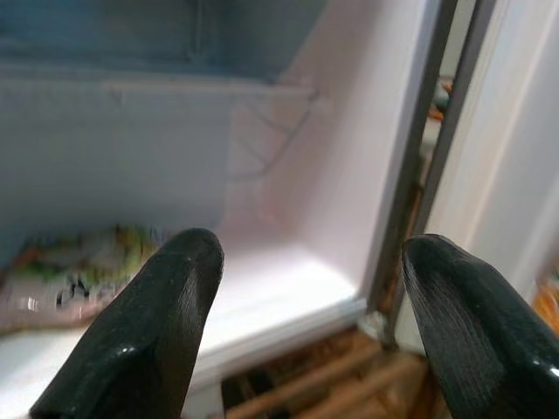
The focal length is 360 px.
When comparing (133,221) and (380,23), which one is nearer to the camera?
(380,23)

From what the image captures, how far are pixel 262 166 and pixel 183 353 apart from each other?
44.0 centimetres

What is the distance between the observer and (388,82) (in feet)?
1.100

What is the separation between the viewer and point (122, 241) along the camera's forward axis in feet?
1.272

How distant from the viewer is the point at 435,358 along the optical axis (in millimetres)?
83

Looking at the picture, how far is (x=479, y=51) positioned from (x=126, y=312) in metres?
0.302

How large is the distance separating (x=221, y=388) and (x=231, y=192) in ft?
0.840

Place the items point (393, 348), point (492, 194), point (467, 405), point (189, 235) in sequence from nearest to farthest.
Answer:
point (467, 405), point (189, 235), point (492, 194), point (393, 348)

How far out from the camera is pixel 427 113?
1.049 feet

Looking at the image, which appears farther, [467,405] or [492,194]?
[492,194]

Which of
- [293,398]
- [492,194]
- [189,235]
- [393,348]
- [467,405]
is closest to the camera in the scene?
[467,405]

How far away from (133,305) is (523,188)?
0.290m

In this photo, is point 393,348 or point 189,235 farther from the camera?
point 393,348

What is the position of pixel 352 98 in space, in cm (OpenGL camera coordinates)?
(7.1, 11.8, -37.0)

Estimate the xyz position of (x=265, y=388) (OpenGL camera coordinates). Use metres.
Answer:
(-0.017, -0.161, -0.323)

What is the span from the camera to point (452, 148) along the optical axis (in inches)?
11.64

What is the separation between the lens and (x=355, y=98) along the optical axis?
1.208 feet

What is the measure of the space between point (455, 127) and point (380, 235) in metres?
0.136

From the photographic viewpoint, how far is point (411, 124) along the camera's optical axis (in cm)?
33.2

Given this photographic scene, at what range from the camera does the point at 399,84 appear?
1.073ft

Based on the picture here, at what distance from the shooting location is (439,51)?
0.300 meters

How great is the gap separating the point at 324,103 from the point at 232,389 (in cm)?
30.8

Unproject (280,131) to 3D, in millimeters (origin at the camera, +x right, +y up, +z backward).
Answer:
(-5, 104, -464)
